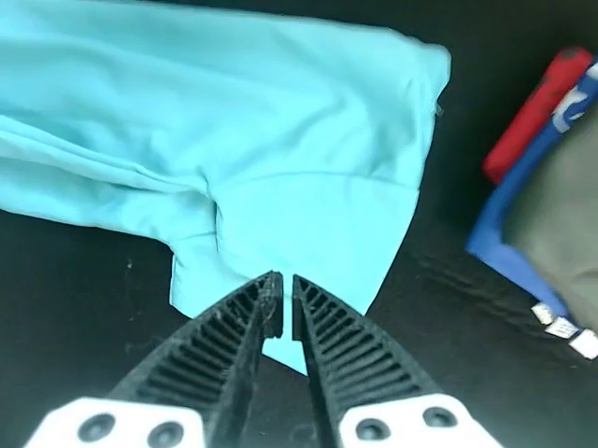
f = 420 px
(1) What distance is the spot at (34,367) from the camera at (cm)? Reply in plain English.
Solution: The estimated depth of the spot at (34,367) from the camera is 26.9 cm.
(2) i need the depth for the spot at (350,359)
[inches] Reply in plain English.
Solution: The estimated depth of the spot at (350,359) from the camera is 3.7 in.
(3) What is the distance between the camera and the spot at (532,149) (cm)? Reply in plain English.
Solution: The camera is separated from the spot at (532,149) by 26.6 cm.
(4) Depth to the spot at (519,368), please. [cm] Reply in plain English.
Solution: The z-distance from the camera to the spot at (519,368) is 30.2 cm.
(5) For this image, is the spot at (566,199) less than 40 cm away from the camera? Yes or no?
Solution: Yes.
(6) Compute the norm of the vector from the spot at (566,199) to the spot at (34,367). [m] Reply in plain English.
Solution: distance from the spot at (566,199) to the spot at (34,367) is roughly 0.336 m
